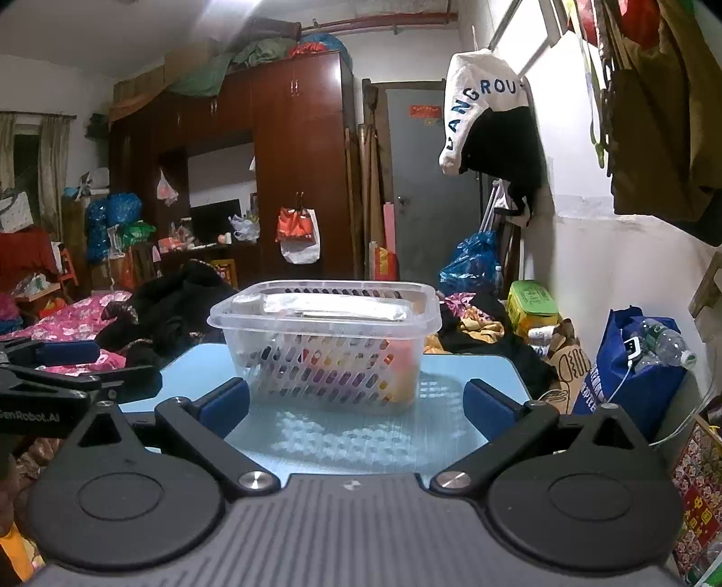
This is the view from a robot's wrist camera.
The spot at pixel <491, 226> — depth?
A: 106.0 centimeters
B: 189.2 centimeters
B
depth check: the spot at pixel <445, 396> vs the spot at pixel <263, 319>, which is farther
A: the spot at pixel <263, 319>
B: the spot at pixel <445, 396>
B
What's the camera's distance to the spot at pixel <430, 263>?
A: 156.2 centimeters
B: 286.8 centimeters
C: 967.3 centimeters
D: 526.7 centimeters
B
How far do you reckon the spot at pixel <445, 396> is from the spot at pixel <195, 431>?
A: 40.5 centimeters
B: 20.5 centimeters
A
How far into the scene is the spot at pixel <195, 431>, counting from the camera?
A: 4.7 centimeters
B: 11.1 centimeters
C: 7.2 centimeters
C
